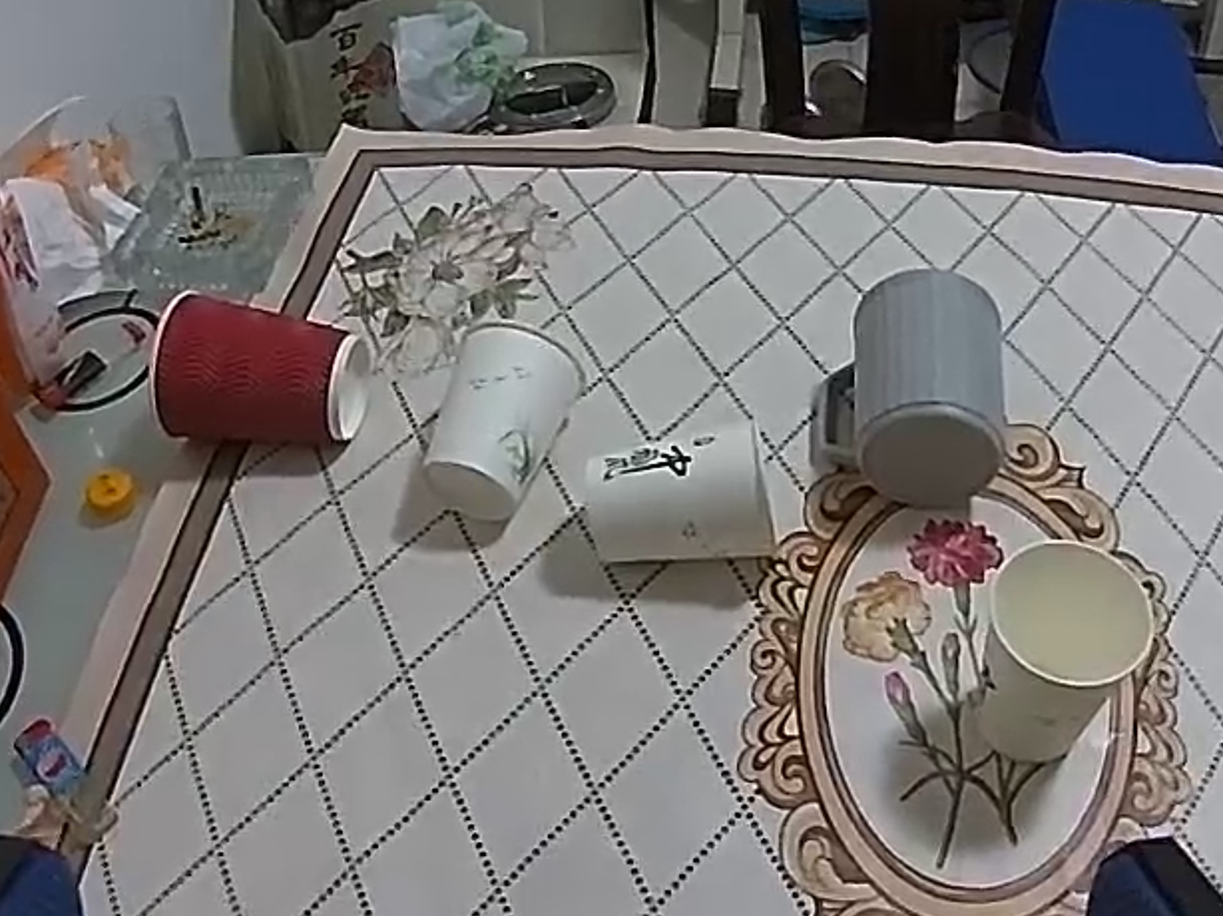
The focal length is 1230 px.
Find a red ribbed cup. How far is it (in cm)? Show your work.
Location: (253, 371)
Edges: (247, 447), (270, 310)
Size in the image = √((270 - 247)² + (447 - 310)²) = 139 px
Real size ≈ 8.0 cm
Distance = focal length · real size / size in the image = 1230 · 8.0 / 139 = 70.8 cm
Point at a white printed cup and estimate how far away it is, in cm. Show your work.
Location: (674, 494)
Edges: (582, 515), (767, 487)
Size in the image = √((767 - 582)² + (515 - 487)²) = 187 px
Real size ≈ 9.2 cm
Distance = focal length · real size / size in the image = 1230 · 9.2 / 187 = 60.5 cm
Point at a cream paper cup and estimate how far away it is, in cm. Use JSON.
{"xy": [1060, 670], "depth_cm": 47.2}
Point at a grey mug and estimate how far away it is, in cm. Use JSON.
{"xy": [921, 387], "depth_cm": 59.5}
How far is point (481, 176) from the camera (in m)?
0.88
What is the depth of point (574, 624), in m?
0.61
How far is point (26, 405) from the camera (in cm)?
76.7
